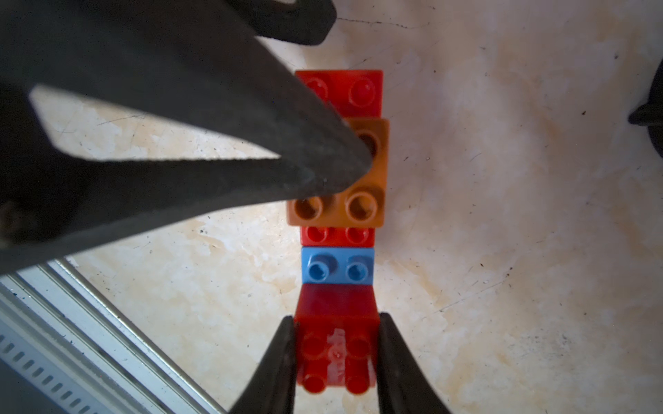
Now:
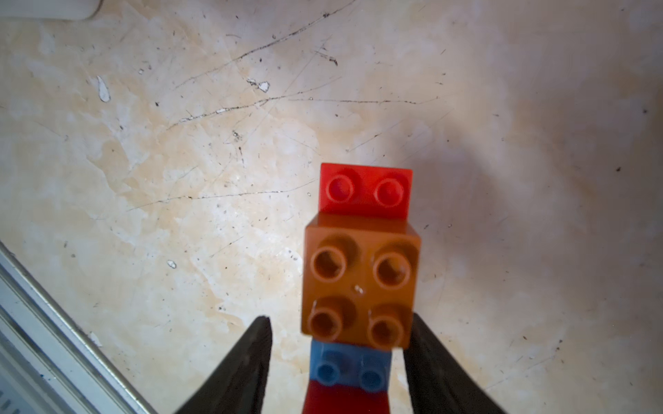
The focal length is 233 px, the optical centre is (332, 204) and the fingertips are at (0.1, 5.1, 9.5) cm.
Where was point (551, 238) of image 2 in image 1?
[516, 176]
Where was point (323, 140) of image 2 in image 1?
[311, 60]
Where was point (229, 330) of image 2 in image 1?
[210, 253]
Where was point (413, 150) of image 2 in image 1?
[401, 79]
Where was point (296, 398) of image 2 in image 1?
[275, 316]
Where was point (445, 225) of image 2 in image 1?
[424, 158]
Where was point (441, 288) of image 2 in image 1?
[414, 218]
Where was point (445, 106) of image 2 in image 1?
[435, 33]
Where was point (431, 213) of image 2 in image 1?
[411, 145]
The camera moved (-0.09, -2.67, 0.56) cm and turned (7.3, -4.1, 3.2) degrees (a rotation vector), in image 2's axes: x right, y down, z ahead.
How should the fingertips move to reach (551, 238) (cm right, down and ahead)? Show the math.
In image 1: (516, 176)
Lens distortion: small, but non-square pixels can throw off triangulation
Estimated depth ≈ 15.0 cm
Right of the camera = (x - centre x) * depth / focal length = (551 - 332) * 15.0 / 233 = 14.1 cm
Down from the camera = (y - centre y) * depth / focal length = (238 - 204) * 15.0 / 233 = 2.2 cm
Offset = (right, down, depth) - fingertips = (14.1, 2.2, 15.0) - (0.1, 5.1, 9.5) = (14.0, -2.9, 5.5) cm
Would closing now pinch that exact spot? no
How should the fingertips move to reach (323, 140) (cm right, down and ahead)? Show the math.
In image 1: (311, 60)
Lens distortion: small, but non-square pixels can throw off triangulation
Estimated depth ≈ 15.7 cm
Right of the camera ≈ -0.6 cm
Down from the camera ≈ -4.0 cm
Offset = (right, down, depth) - fingertips = (-0.6, -4.0, 15.7) - (0.1, 5.1, 9.5) = (-0.7, -9.1, 6.2) cm
Would closing now pinch that exact spot? no
